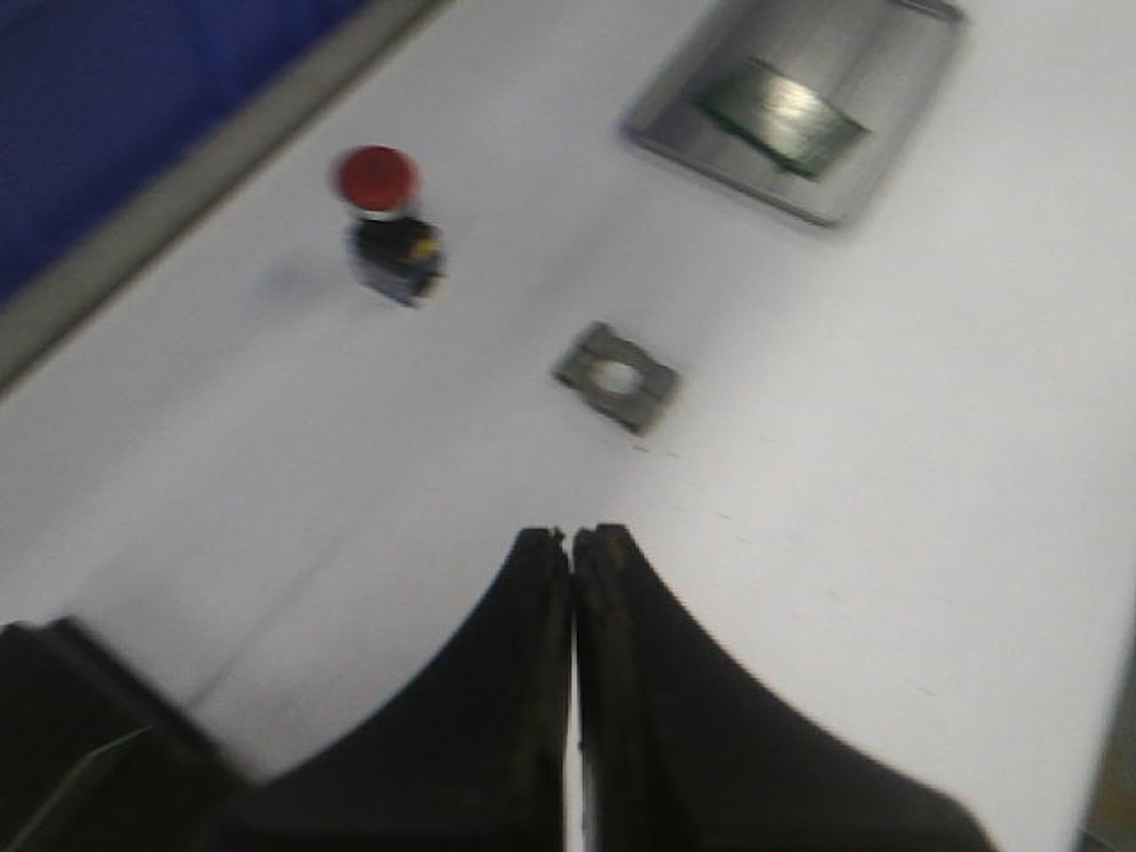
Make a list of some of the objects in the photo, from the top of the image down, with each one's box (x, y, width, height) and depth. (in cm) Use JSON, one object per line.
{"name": "gray metal tray", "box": [625, 0, 339, 225], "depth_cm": 57.8}
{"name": "blue bin", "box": [0, 0, 364, 300], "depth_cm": 40.5}
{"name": "small jar with red lid", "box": [335, 146, 107, 159], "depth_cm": 43.3}

